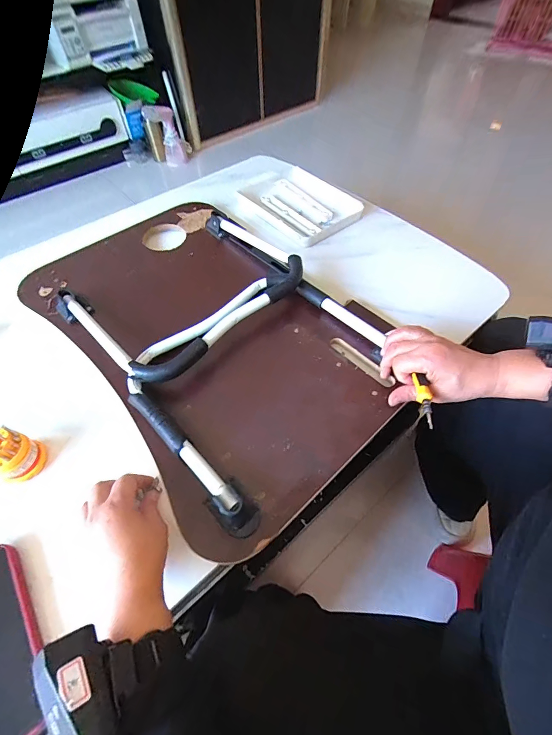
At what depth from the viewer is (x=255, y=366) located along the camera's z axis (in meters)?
0.48

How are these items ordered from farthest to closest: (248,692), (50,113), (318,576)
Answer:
(50,113), (318,576), (248,692)

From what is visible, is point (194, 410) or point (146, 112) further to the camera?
point (146, 112)

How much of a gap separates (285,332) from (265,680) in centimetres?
39.3

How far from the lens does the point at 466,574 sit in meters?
0.64

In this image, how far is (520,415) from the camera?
448 millimetres

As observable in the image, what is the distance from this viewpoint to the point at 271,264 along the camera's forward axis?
592 millimetres

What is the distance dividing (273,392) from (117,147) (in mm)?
2072

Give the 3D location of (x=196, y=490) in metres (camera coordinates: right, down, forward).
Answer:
(-0.090, 0.139, 0.380)

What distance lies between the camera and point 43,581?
337mm

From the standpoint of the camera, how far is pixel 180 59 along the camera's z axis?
169.0 cm

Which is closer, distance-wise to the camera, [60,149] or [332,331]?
[332,331]

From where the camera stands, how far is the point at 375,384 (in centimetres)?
45.0

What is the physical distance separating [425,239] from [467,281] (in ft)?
0.40

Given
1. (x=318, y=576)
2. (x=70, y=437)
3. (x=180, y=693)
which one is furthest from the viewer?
(x=318, y=576)

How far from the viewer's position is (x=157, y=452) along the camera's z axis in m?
0.40

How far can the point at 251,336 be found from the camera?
19.87 inches

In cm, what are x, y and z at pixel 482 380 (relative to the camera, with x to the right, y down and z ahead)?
(23.4, 1.5, 38.2)

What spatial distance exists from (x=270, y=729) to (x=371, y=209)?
0.80m

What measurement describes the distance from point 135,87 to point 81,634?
2302mm

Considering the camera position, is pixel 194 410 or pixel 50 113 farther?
pixel 50 113

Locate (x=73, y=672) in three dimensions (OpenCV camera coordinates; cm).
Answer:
(-12.4, 18.6, 20.4)

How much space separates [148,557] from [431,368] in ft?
1.15
